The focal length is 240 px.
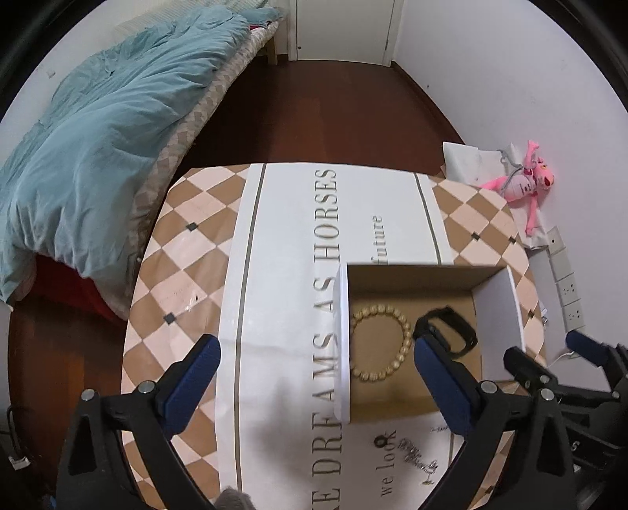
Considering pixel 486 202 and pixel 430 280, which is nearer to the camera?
pixel 430 280

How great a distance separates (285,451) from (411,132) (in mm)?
1406

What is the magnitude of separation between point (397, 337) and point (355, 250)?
0.351 feet

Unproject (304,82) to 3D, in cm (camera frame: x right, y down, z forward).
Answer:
(-8.1, -128.4, 132.0)

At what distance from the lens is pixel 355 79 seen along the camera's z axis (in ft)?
4.55

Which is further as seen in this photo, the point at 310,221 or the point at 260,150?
the point at 260,150

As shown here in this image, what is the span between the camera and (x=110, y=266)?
233 mm

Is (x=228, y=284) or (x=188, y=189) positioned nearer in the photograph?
(x=228, y=284)

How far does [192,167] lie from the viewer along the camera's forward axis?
3.046 feet

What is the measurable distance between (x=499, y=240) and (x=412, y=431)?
0.29m

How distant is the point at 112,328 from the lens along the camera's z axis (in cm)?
61.6

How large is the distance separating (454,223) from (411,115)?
4.262 feet

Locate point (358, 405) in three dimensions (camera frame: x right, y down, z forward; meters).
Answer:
(0.041, 0.131, 0.199)

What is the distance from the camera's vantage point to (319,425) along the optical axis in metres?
0.19

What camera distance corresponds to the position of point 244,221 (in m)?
0.28

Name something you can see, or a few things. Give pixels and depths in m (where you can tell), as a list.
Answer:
- black smartwatch [448, 330]: 0.230 m
- wooden bead bracelet [382, 341]
- open cardboard box [496, 310]: 0.200 m
- blue duvet [98, 137]

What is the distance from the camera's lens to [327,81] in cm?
133.8

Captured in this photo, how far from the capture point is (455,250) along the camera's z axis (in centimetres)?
27.4
